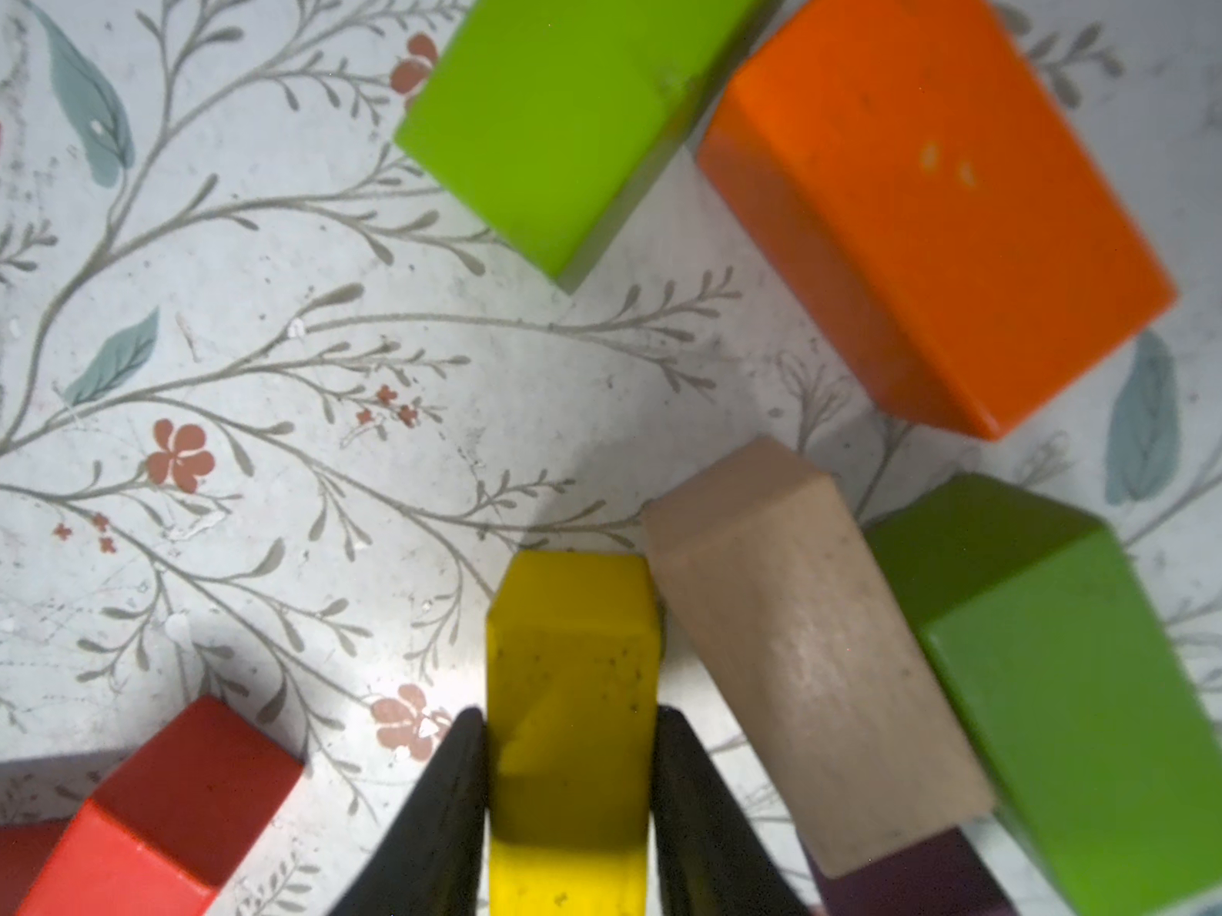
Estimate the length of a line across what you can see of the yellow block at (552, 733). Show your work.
Physical size ≈ 2.6 cm
Edges: (488, 733), (653, 733)
Size in pixels = 653 - 488 = 165 px
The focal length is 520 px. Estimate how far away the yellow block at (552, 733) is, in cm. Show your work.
Depth = focal length × physical size / size in pixels = 520 × 2.6 / 165 = 8.2 cm
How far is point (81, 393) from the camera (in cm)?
11.3
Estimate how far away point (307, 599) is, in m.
0.117
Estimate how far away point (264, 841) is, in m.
0.128
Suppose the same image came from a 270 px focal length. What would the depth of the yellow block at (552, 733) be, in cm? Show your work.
Depth = focal length × physical size / size in pixels = 270 × 2.6 / 165 = 4.3 cm
